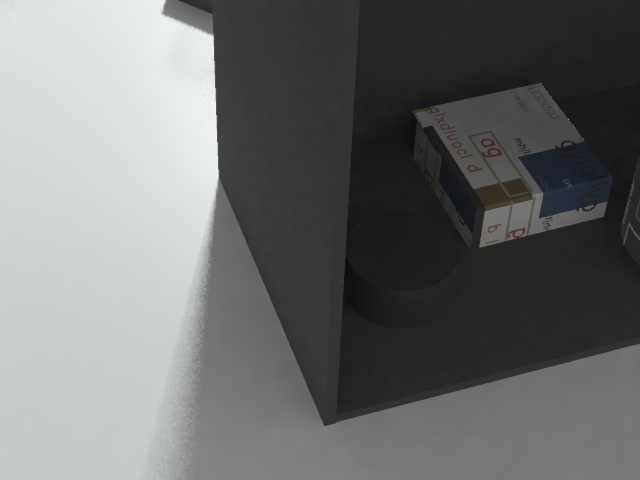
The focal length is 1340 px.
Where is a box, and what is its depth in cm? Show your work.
Location: (508, 165)
Edge pixels: (429, 183), (586, 144)
Size in pixels = sqrt((586 - 429)**2 + (183 - 144)**2) = 162 px
Real size ~ 7.9 cm
Distance from the camera = focal length * real size / size in pixels = 1340 * 7.9 / 162 = 65.3 cm
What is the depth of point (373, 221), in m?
0.619
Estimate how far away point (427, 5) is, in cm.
65.0
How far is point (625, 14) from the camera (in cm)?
69.8
